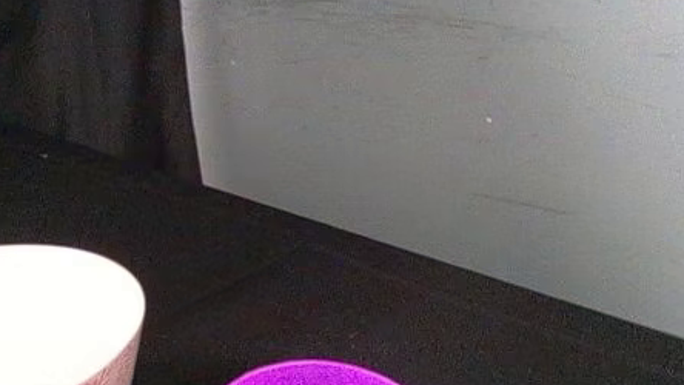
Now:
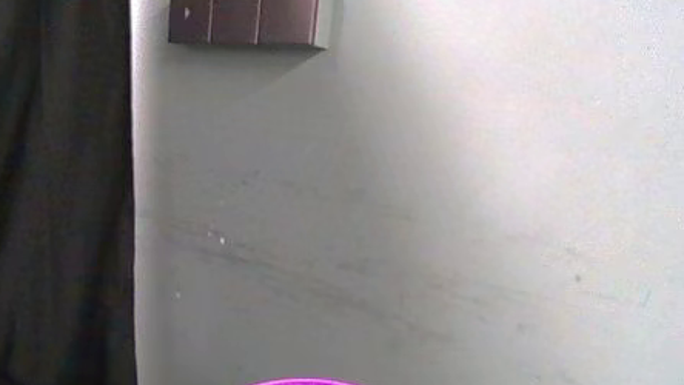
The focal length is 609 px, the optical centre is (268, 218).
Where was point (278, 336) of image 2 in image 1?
[346, 80]
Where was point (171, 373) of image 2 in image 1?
[234, 151]
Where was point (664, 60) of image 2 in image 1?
out of view
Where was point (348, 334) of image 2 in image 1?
[428, 59]
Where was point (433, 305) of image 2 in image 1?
out of view
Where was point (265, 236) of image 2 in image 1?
out of view
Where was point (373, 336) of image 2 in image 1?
[457, 53]
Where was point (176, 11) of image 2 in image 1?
out of view
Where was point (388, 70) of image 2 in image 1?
out of view
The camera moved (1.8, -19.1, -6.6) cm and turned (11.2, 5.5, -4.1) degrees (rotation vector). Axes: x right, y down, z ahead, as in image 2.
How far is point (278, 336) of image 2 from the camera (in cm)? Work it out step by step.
Same point in image 1: (346, 80)
Lens distortion: small
Corrected for the turn = (346, 80) rotated by (-11.2, -5.5, 4.1) degrees = (291, 206)
Disparity in y = 206 - 336 = -130 px
Pixels from centre = 206 - 218 = -12 px
Depth = (focal length · move down - pixels from centre · move ahead) / disparity = (609 · (-19.1) - (-12) · (-6.6)) / (-130) = (-11631.9 - 79.2) / (-130) = -11711.1 / (-130) = 90.1 cm
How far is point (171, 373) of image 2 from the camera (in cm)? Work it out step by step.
Same point in image 1: (234, 151)
Lens distortion: small
Corrected for the turn = (234, 151) rotated by (-11.2, -5.5, 4.1) degrees = (176, 266)
Disparity in y = 266 - 373 = -107 px
Pixels from centre = 266 - 218 = 48 px
Depth = (focal length · move down - pixels from centre · move ahead) / disparity = (609 · (-19.1) - 48 · (-6.6)) / (-107) = (-11631.9 - (-316.8)) / (-107) = -11315.1 / (-107) = 105.7 cm
